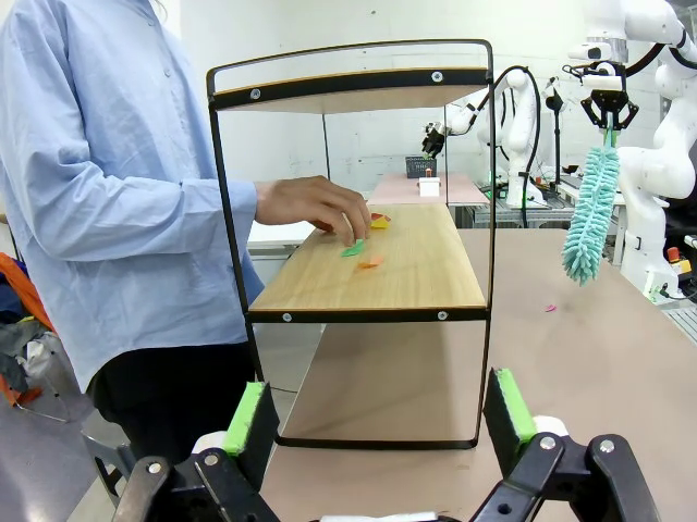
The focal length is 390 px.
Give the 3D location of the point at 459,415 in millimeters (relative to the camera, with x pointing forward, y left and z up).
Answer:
(405, -112, -148)

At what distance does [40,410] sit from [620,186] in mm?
2746

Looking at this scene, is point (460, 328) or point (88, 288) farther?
point (460, 328)

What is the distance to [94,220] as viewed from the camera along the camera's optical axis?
0.33m

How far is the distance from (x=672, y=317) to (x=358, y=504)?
0.90 m

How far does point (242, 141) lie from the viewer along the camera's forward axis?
2.45m

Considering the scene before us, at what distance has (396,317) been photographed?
1.019 ft

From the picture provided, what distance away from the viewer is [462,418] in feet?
1.31

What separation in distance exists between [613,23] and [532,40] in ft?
9.79

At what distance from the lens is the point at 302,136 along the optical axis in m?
3.36

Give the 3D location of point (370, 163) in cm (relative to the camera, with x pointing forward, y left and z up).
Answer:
(339.4, -12.5, 105.0)

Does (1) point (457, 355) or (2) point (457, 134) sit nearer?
(1) point (457, 355)

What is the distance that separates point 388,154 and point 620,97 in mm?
2904

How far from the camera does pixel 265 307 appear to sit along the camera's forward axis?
0.33 meters

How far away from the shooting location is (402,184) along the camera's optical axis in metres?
2.26

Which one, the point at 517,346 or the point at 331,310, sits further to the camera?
the point at 517,346

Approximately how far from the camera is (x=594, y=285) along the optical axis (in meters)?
0.67

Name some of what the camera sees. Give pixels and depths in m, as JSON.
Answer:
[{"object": "shelf", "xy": [380, 282], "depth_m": 0.357}]
